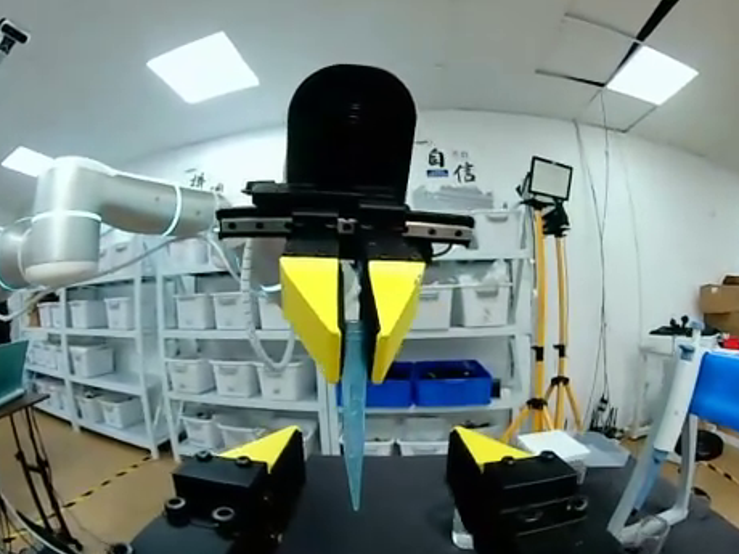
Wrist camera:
Is point (538, 354) further away from the camera than point (413, 342)?

No.

Is point (138, 474) further away from the camera than point (150, 331)?

No.

Compute the norm of the vector from point (413, 342) to point (593, 185). Report lengths in m.

1.96 m.

So how far away from us is point (482, 130) in this picture in m?

2.40 m.

